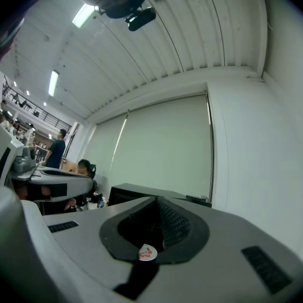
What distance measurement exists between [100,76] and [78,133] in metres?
2.910

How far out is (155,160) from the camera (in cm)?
137.1

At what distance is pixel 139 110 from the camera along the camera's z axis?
6.808 feet

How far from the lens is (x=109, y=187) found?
163.0 centimetres

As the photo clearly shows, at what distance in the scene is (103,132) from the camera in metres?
2.557

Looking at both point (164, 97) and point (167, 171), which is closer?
point (167, 171)

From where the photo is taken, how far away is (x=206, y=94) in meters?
1.318

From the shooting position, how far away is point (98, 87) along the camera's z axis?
1937 mm

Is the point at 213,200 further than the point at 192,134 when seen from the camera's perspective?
No

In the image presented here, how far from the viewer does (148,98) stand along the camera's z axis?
5.897 feet

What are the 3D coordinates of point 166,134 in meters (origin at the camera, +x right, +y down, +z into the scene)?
(0.251, -0.282, 1.457)

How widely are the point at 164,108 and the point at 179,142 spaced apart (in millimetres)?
868

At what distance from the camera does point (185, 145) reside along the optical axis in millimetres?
1232

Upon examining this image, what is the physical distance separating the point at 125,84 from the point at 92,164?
1.992 m

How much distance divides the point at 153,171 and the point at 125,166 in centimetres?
59.2

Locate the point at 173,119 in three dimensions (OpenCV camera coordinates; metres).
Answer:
(0.391, -0.564, 1.503)
